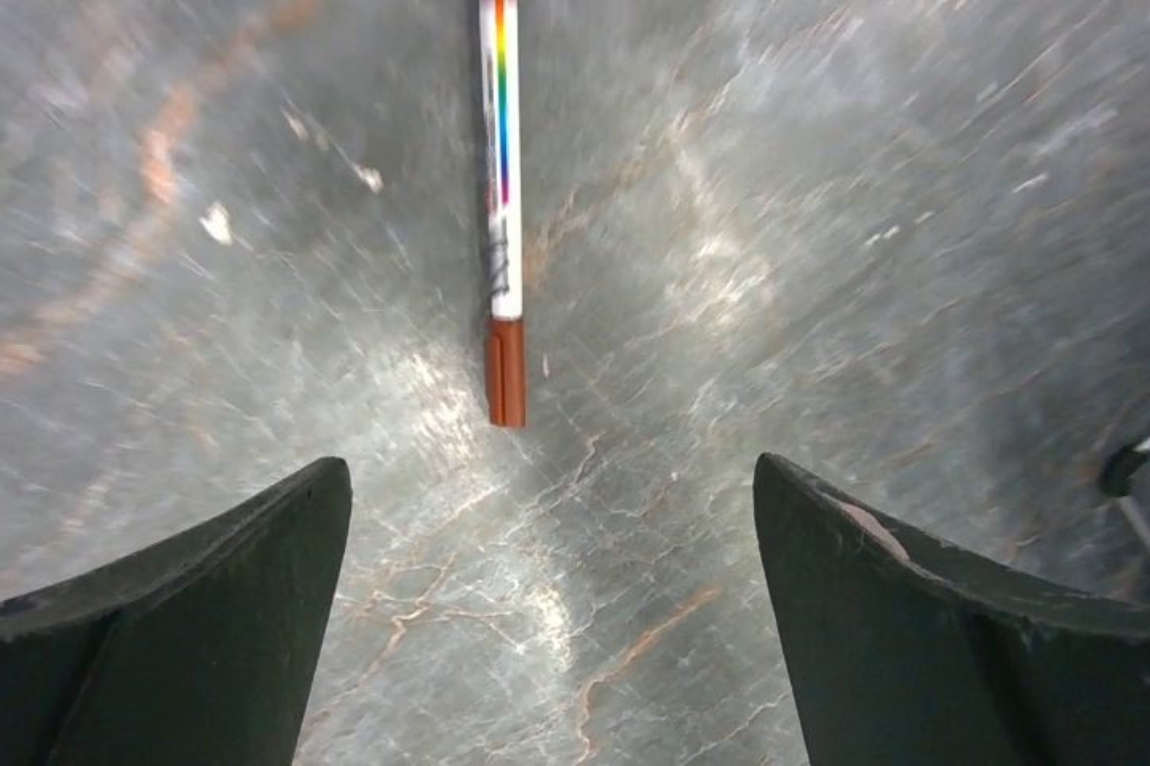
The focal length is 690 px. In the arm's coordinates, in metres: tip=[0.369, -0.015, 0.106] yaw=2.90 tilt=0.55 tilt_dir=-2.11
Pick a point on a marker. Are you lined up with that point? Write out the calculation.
Marker: pixel (505, 209)
Where the gripper would land: (504, 345)
Gap right in the image ~ 0.001 m
Gap up in the image ~ 0.045 m
Image right, in the arm's axes = (cos(yaw), sin(yaw)) = (cos(2.90), sin(2.90)) = (-0.971, 0.239)
Image up, in the arm's axes = (-sin(yaw), cos(yaw)) = (-0.239, -0.971)
Move = gap right * image right + gap up * image up = 0.001 * (-0.971, 0.239) + 0.045 * (-0.239, -0.971) = (-0.012, -0.043) m
New position = tip + move = (0.369, -0.015) + (-0.012, -0.043) = (0.357, -0.058) m
Length of the move = sqrt((-0.012)**2 + (-0.043)**2) = 0.045 m
Lined up (within 0.02 m)? 0.045 >= 0.02, so no
